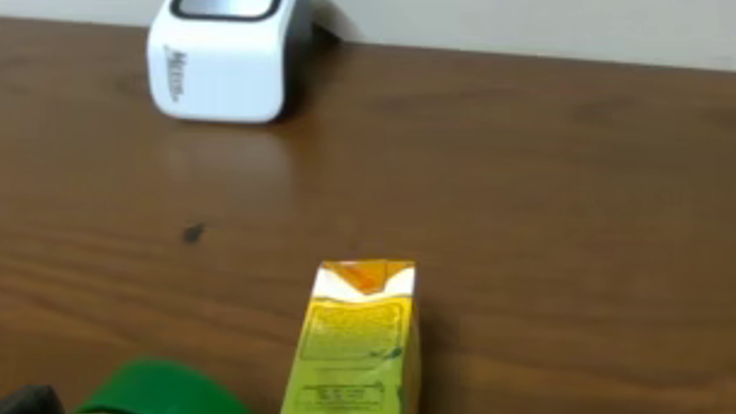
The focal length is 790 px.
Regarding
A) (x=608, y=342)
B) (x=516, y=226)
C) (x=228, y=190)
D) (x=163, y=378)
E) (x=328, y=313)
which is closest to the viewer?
(x=163, y=378)

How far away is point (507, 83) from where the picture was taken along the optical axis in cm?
54.8

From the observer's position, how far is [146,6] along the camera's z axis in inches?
25.84

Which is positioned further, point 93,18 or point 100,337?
point 93,18

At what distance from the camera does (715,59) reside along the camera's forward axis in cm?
54.7

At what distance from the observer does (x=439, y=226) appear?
41.6 centimetres

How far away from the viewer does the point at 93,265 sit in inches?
15.91

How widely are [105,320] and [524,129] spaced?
270mm

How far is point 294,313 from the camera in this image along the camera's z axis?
0.367 meters

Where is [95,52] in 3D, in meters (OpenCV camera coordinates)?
(-0.207, -0.120, 0.624)

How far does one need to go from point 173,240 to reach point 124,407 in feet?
0.605

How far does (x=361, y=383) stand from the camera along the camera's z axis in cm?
25.5

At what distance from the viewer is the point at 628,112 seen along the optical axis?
0.507 metres

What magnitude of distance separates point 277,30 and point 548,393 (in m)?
0.281

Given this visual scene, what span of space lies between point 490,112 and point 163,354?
0.267 metres

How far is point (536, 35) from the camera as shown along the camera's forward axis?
57.6 cm

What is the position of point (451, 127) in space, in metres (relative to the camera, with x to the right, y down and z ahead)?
(0.055, -0.052, 0.502)

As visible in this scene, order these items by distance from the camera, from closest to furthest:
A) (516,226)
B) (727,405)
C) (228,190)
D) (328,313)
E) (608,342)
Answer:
1. (328,313)
2. (727,405)
3. (608,342)
4. (516,226)
5. (228,190)

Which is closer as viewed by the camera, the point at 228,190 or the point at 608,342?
the point at 608,342

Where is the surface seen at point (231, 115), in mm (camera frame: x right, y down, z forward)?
(-86, -59, 512)

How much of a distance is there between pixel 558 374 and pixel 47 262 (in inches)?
9.94

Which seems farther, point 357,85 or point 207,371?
point 357,85

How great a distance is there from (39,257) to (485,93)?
0.966 ft
